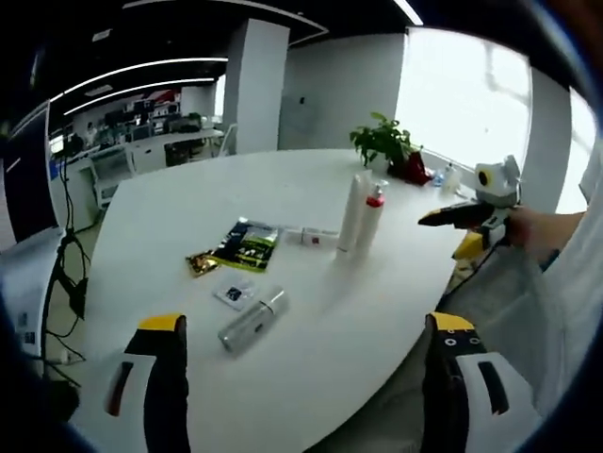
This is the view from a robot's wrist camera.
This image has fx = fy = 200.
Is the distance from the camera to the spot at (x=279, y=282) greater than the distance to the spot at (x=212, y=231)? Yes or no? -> No.
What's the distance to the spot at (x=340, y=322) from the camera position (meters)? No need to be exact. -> 0.28 meters.
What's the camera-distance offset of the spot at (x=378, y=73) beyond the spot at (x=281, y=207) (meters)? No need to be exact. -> 1.43 meters.
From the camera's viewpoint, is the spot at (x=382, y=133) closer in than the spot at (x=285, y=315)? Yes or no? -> No.
